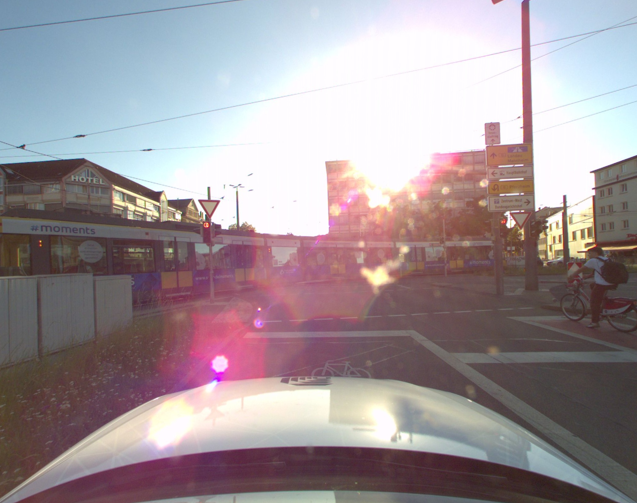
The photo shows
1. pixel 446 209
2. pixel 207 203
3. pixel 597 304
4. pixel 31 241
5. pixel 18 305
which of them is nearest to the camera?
pixel 18 305

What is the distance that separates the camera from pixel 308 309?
9.88 metres

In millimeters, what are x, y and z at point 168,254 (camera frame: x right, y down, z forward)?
(-6118, 112, 12265)

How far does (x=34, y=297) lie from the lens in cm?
385

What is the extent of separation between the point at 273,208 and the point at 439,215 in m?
35.5

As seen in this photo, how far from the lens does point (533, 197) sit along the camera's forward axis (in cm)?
1323

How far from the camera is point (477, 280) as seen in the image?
794 inches

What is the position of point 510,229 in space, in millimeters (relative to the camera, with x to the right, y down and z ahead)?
(27997, -3145, 46784)

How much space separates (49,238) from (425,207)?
174ft

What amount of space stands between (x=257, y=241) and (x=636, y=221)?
60.5 m

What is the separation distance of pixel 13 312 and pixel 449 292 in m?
14.1

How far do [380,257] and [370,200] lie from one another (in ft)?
104

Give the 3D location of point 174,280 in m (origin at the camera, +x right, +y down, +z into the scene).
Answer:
(-5.98, 1.20, 12.41)

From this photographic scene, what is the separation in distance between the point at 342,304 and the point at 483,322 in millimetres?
4744

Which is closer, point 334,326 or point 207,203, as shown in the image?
point 334,326

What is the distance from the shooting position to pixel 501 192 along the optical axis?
13.3 m

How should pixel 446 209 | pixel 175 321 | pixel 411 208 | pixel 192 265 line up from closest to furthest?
pixel 175 321 → pixel 192 265 → pixel 446 209 → pixel 411 208

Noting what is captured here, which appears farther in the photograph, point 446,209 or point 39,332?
point 446,209

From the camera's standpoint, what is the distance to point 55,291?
4144mm

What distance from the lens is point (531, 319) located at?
7948mm

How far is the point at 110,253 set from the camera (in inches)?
498

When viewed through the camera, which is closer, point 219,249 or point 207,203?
point 207,203

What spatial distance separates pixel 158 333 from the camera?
5010 millimetres
